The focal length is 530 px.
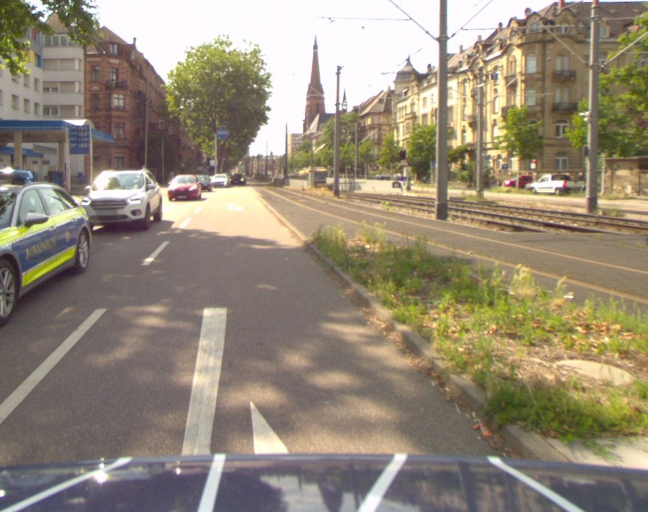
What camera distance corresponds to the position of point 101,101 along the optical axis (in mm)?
59186

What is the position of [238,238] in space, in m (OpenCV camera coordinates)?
(-2.19, -0.41, 12.86)

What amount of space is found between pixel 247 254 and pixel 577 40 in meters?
64.0

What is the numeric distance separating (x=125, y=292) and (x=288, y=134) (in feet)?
178

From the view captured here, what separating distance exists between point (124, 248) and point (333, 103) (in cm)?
2113

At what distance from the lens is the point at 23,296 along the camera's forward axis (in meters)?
5.55

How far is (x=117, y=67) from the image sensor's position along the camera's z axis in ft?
196

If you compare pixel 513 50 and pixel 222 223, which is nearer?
pixel 222 223

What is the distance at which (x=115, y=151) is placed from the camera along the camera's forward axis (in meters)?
59.8

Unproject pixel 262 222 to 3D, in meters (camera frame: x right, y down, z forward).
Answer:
(-2.07, -1.04, 16.63)

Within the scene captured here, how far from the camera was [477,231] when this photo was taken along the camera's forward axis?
46.8 ft

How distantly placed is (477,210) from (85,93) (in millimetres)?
51509

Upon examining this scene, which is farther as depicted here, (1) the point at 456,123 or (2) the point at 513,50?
(1) the point at 456,123

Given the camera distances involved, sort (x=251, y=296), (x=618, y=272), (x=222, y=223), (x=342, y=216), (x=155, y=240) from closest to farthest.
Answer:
1. (x=251, y=296)
2. (x=618, y=272)
3. (x=155, y=240)
4. (x=222, y=223)
5. (x=342, y=216)

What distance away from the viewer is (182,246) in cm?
1166

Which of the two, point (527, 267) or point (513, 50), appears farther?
point (513, 50)

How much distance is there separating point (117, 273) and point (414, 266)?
4.77 m

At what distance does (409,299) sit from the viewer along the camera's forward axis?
6641 mm

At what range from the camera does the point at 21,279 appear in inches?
216

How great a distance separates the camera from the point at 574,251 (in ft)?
36.2

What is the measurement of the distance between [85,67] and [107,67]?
2.53m

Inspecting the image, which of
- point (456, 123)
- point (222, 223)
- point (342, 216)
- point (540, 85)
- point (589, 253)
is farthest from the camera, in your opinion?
point (456, 123)

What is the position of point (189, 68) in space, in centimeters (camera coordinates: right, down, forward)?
(-1794, -2441, 6589)
